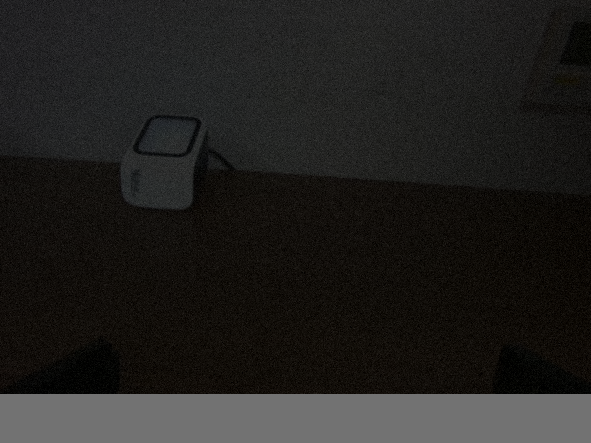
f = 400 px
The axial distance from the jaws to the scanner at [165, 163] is 38.8 cm.
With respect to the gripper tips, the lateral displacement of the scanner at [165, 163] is 17.1 cm left.
